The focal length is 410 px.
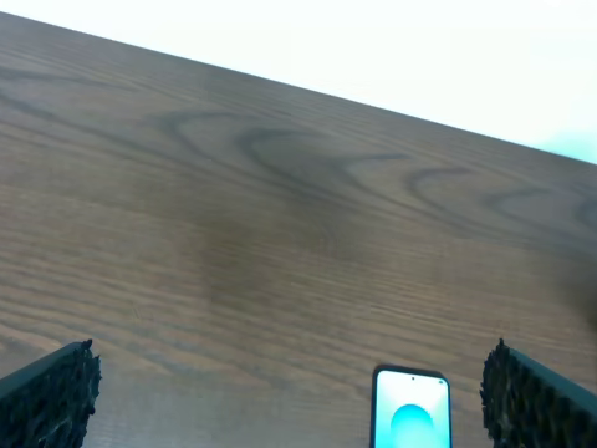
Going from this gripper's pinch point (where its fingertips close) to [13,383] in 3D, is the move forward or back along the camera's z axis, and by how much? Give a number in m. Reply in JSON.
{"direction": "back", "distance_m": 0.025}

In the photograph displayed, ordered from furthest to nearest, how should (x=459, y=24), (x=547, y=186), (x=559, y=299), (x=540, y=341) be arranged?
1. (x=547, y=186)
2. (x=559, y=299)
3. (x=540, y=341)
4. (x=459, y=24)

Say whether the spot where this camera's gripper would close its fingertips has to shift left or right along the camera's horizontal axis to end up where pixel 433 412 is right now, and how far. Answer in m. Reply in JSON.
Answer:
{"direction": "right", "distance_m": 0.127}

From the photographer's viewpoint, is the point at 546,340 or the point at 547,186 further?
the point at 547,186

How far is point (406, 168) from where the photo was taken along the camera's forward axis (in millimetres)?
495

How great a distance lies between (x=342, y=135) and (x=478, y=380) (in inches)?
12.09

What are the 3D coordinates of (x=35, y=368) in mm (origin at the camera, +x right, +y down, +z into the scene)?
(-50, 28, 76)

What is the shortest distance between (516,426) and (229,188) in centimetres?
37.3

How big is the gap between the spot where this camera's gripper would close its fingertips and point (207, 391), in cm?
28.4

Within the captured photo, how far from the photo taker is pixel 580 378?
43.4cm

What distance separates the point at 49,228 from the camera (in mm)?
369

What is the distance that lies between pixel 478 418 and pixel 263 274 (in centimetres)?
25.2

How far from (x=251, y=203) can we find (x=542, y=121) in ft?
1.281

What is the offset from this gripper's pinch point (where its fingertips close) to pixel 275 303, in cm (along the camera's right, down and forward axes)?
(-2.0, 4.2, 29.5)

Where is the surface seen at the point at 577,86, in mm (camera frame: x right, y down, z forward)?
(321, -159, 465)

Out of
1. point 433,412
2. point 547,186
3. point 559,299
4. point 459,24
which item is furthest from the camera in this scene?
point 547,186

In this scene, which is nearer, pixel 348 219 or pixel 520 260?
pixel 348 219

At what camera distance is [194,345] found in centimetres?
35.8

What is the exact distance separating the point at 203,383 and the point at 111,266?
135 mm

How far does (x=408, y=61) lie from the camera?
458 mm

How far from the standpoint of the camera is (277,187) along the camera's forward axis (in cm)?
44.3

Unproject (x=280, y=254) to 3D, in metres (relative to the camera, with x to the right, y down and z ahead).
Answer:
(-0.019, 0.031, 0.412)

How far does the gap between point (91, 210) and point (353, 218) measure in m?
0.268

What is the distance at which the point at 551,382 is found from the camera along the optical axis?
2.91 inches

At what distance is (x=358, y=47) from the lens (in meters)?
0.449

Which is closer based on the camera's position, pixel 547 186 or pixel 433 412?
pixel 433 412

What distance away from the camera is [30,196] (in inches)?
14.83
